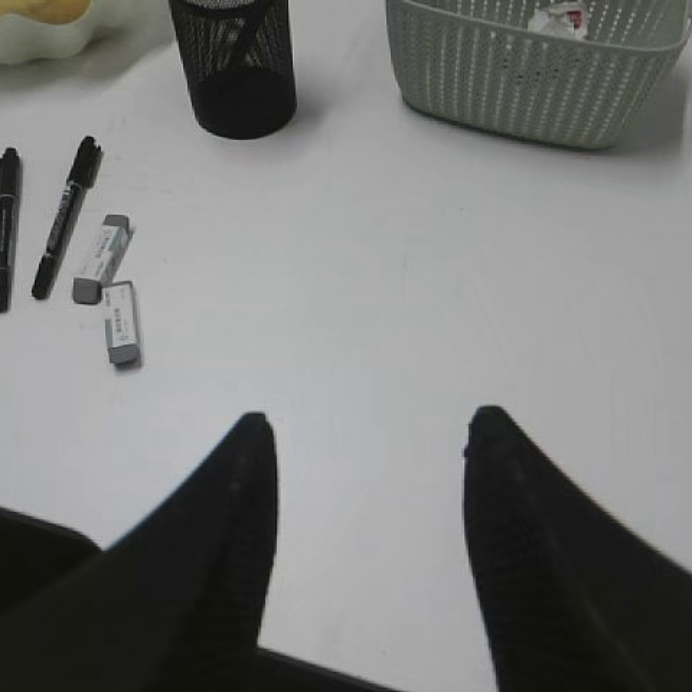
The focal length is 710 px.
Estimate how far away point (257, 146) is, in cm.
49.9
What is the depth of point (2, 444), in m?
0.361
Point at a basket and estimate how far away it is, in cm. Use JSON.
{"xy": [470, 65], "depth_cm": 46.7}
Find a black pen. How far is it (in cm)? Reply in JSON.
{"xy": [82, 173], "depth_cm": 46.7}
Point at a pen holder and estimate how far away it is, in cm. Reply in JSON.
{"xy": [237, 49], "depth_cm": 45.6}
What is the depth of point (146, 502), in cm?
34.4
